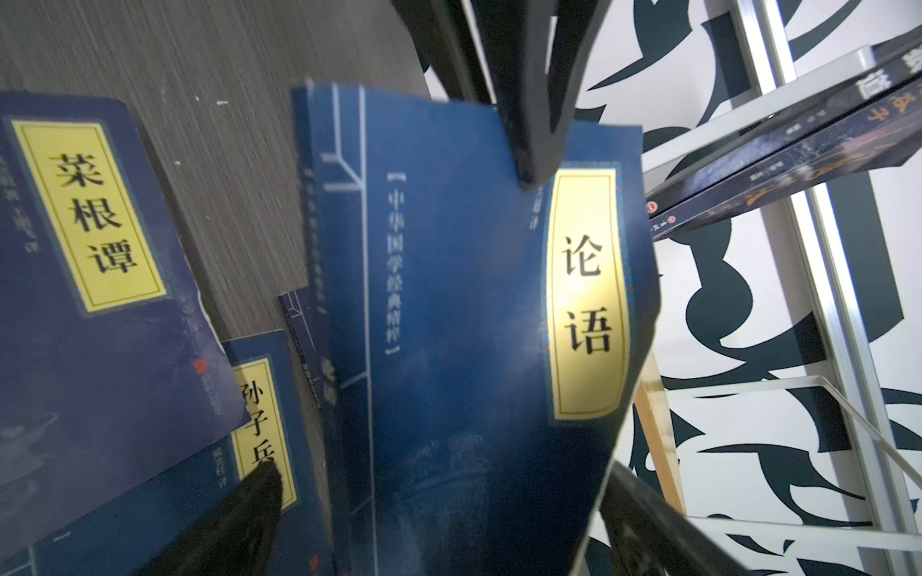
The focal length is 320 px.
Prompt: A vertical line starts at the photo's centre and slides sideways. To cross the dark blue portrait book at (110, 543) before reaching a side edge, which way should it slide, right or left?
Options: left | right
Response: left

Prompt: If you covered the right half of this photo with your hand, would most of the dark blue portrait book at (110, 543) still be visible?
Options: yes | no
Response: yes

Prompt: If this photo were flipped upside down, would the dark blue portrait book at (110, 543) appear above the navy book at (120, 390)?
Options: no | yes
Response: yes

